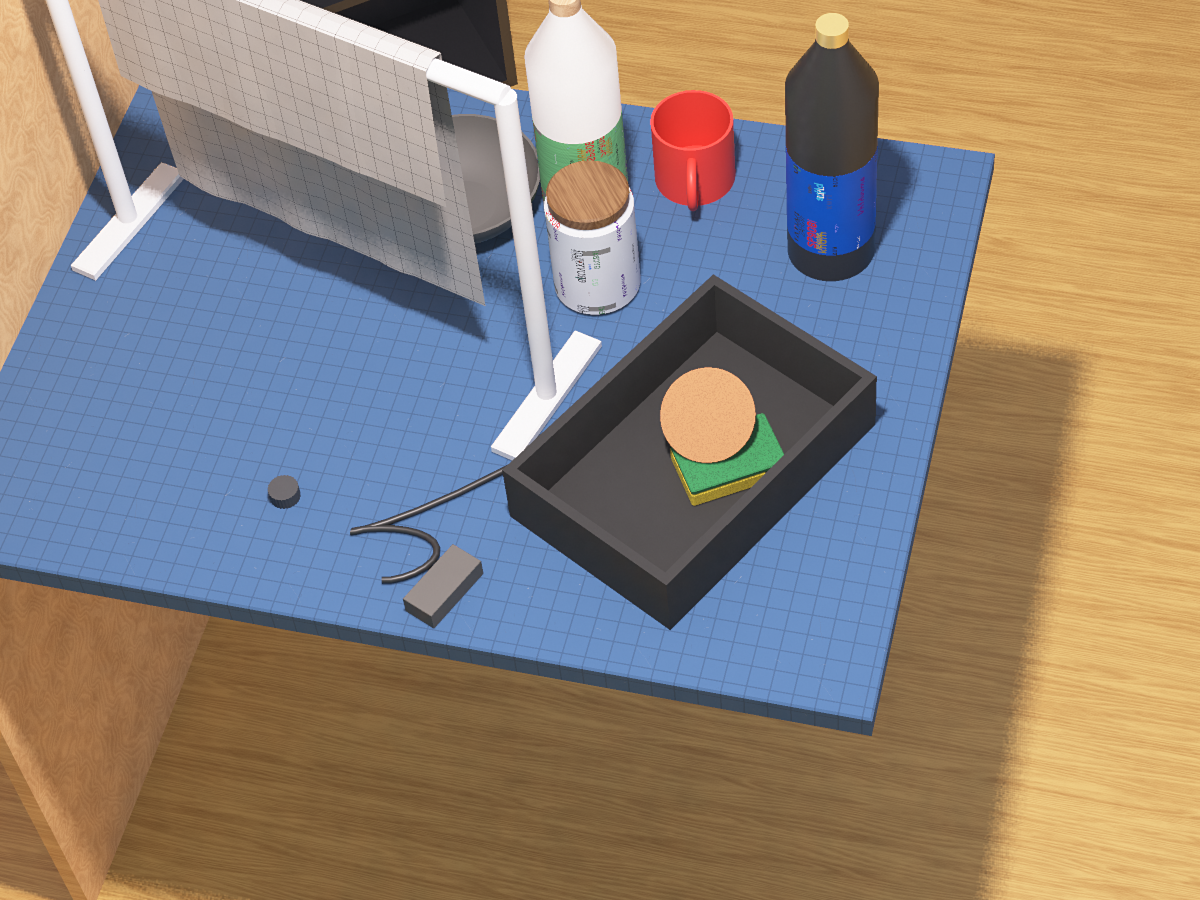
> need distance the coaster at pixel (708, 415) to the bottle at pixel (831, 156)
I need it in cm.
27 cm
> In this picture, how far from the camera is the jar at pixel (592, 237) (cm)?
244 cm
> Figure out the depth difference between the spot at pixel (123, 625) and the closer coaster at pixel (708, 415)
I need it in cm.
59 cm
